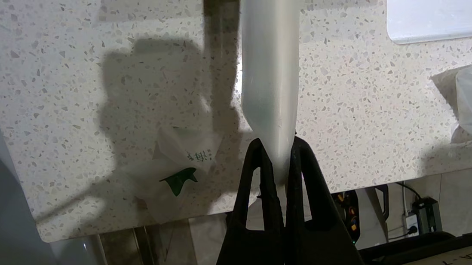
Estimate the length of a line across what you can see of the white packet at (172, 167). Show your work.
Physical size ≈ 7.4 cm
Edges: (143, 199), (206, 132)
Apparent size = √((206 - 143)² + (199 - 132)²) = 92 px
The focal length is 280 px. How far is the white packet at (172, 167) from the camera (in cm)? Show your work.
Distance from the camera = focal length · physical size / apparent size = 280 · 7.4 / 92 = 22.5 cm
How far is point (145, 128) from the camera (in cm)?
22.9
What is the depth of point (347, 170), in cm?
26.9
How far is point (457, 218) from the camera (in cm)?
141.4
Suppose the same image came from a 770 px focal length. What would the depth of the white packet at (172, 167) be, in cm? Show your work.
Distance from the camera = focal length · physical size / apparent size = 770 · 7.4 / 92 = 61.9 cm
